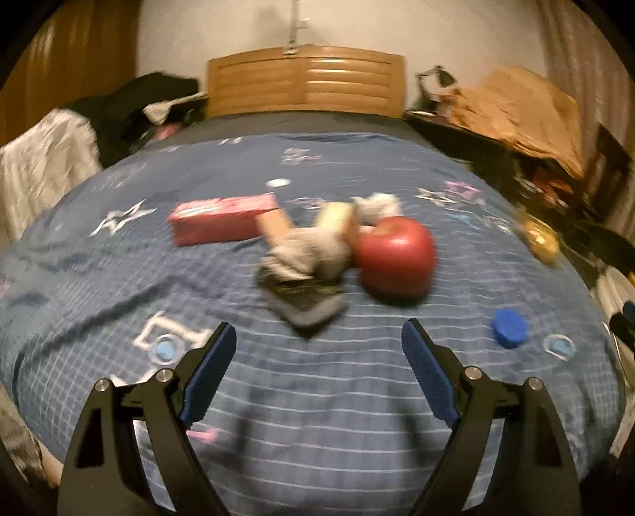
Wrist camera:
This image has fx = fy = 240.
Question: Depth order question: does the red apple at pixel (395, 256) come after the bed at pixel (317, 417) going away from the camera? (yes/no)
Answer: yes

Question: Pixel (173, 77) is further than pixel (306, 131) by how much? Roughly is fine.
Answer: 345 mm

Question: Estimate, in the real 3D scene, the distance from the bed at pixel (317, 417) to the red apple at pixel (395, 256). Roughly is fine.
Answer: 133 mm

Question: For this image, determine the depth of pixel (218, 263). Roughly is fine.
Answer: 240 mm

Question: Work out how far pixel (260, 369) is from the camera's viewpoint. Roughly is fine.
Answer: 155 mm

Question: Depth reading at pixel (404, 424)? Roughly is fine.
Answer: 121 mm

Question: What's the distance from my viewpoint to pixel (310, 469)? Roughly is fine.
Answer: 95 mm

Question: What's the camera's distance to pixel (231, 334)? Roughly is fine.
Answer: 107 mm

